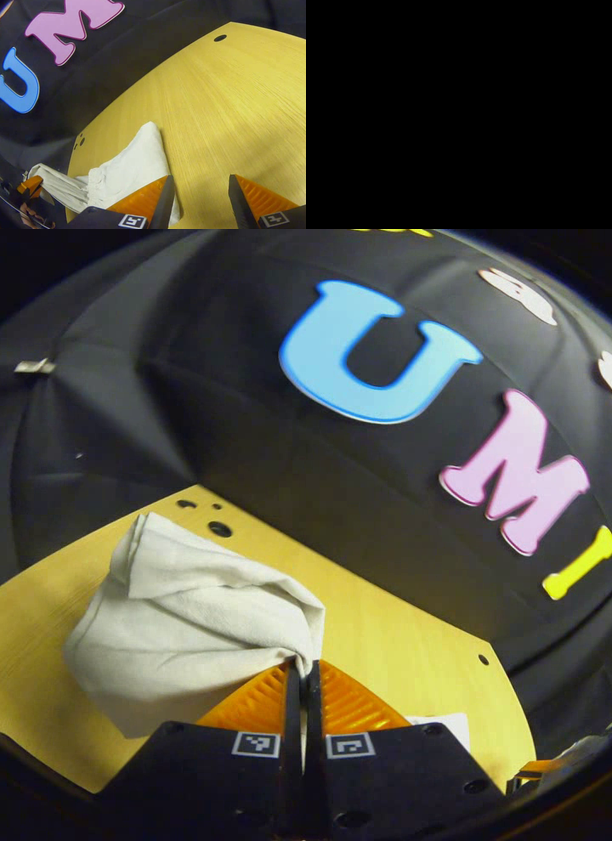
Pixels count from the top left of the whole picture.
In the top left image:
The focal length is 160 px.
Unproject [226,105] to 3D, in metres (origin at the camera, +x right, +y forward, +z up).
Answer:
(0.142, 0.283, 0.019)

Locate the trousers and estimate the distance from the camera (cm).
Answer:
(129, 167), 31.7 cm

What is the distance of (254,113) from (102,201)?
1.297 ft

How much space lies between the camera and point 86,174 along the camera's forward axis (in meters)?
0.56

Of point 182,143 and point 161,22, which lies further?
point 161,22

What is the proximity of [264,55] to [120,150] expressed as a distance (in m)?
0.50

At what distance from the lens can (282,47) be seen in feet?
0.83

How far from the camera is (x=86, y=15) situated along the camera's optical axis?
0.45m

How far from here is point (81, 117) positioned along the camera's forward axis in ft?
2.59

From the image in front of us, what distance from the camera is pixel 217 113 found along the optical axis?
0.948ft

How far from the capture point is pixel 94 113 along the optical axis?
0.80 metres

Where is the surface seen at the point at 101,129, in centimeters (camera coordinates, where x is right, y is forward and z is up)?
(-24.3, 70.0, -7.6)

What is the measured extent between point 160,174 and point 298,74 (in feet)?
1.11

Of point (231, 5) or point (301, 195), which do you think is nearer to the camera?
point (301, 195)

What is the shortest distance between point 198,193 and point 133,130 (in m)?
0.31

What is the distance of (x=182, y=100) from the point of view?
40.6cm

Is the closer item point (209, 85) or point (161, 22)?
point (209, 85)

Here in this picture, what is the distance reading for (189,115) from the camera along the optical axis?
346 mm
